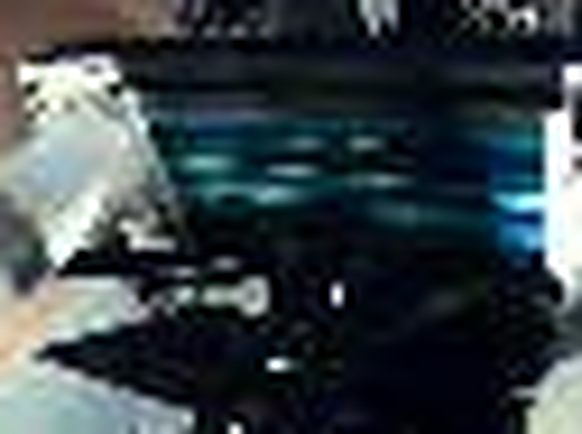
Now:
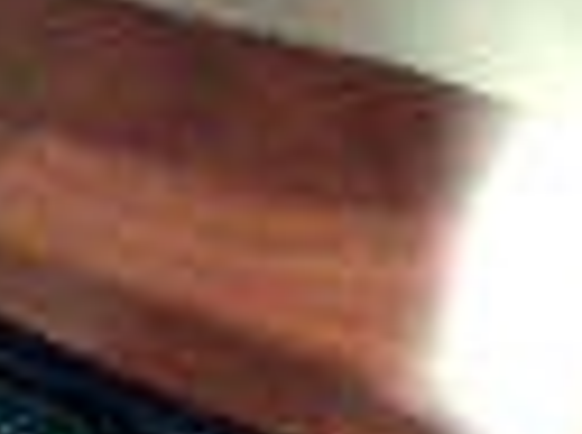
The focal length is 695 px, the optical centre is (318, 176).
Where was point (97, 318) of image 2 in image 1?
out of view
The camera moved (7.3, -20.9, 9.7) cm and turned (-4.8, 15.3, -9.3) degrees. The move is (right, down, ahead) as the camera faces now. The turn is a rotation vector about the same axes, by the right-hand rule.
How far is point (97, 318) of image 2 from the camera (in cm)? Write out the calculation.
Match in image 1: out of view, so can't triangulate
Depth: about 18.2 cm
